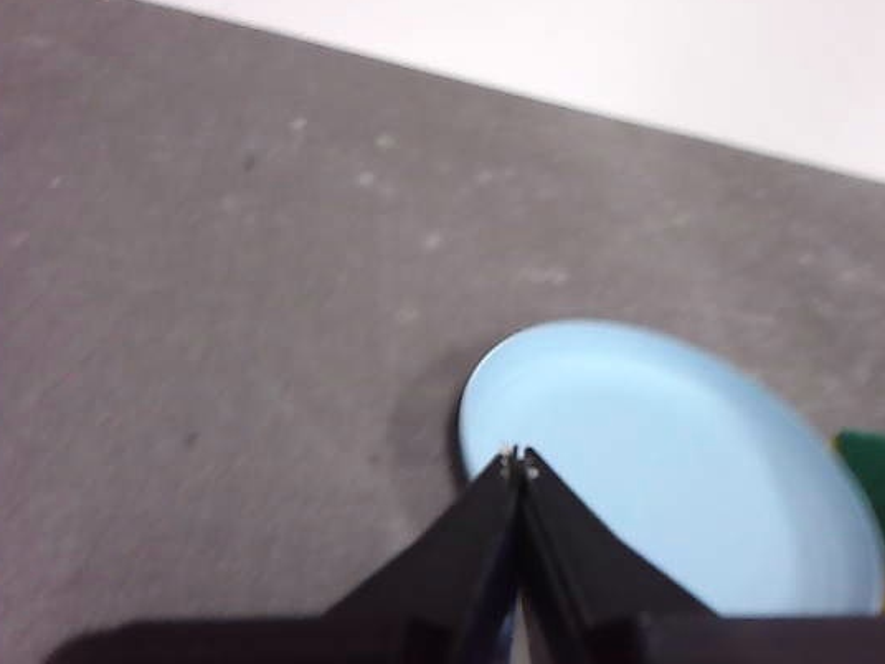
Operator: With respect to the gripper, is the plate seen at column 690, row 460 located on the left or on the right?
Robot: right
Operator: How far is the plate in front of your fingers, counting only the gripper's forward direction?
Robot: approximately 0.222 m
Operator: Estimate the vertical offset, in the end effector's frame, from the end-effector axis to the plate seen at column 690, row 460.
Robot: down by 0.130 m
